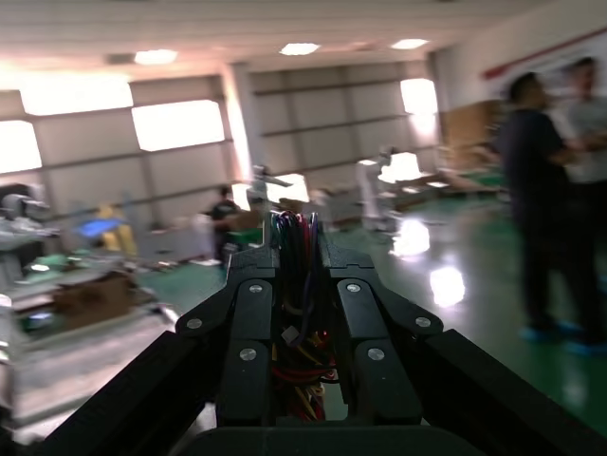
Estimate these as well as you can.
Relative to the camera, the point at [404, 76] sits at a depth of 255.8 in.
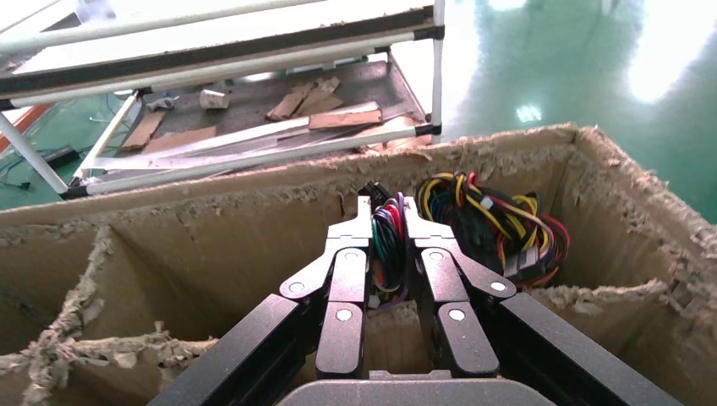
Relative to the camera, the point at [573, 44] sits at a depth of 91.6 in.
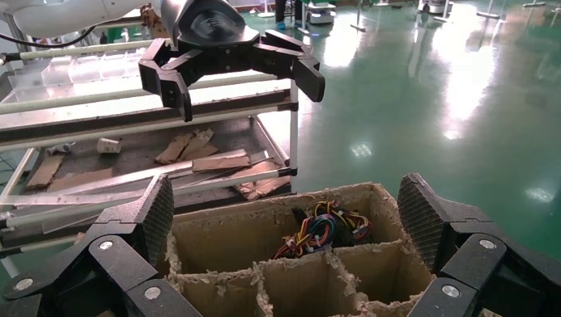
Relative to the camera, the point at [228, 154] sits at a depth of 61.7 in.
